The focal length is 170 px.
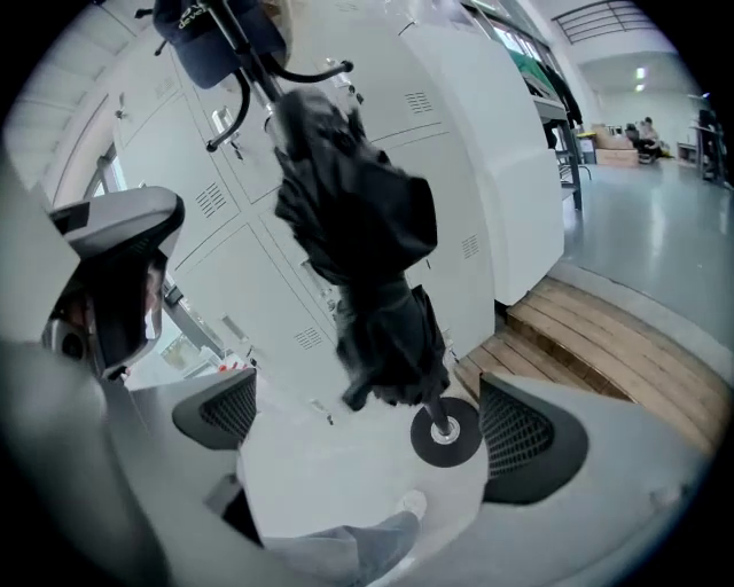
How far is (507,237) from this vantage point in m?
0.45

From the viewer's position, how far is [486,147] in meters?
0.34

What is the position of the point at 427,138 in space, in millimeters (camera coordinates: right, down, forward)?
(160, -393, 347)

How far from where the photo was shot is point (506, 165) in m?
0.36

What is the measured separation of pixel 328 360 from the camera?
524mm

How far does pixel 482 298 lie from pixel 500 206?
0.34m

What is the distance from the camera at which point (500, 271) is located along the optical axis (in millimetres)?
525

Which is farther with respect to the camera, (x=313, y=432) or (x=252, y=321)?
(x=313, y=432)

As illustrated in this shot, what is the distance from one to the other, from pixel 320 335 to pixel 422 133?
2.022 ft

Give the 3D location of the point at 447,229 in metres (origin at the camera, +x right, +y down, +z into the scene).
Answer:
(0.238, -0.174, 0.454)

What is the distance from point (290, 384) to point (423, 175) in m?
0.76

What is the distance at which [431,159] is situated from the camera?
0.37 metres

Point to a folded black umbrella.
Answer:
(361, 253)

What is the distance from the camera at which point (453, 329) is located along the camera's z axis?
606 mm

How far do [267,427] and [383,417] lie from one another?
641mm

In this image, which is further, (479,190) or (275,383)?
(275,383)

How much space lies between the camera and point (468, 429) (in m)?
0.45

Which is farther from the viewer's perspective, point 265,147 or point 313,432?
point 313,432
